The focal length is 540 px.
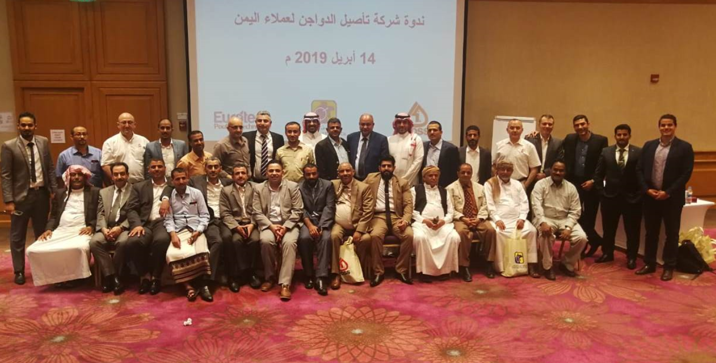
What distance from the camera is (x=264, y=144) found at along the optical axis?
204 inches

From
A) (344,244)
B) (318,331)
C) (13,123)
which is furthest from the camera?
(13,123)

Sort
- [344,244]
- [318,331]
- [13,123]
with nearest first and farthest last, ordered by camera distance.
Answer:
[318,331] → [344,244] → [13,123]

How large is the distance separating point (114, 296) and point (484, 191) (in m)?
3.33

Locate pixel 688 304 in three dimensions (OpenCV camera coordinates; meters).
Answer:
(2.56, 0.96, 4.21)

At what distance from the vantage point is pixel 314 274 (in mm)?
4746

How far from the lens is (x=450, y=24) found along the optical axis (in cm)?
658

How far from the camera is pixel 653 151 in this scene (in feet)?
15.7

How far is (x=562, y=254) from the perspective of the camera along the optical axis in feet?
17.5

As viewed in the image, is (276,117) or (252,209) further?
(276,117)

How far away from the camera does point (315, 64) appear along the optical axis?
256 inches

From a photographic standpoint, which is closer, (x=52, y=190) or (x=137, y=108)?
(x=52, y=190)

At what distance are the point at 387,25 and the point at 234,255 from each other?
11.3 ft

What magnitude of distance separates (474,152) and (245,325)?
9.34 feet

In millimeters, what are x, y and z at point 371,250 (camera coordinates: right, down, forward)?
(115, 598, 4727)

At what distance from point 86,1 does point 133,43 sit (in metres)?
0.70

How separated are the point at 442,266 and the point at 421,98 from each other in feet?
8.51

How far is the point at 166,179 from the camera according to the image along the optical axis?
5098 mm

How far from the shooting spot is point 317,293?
4469 mm

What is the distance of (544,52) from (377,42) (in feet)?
7.33

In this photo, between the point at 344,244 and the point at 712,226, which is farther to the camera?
the point at 712,226

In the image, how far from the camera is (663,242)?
202 inches

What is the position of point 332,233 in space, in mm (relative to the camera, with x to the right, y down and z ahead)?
(-216, 447, 4656)
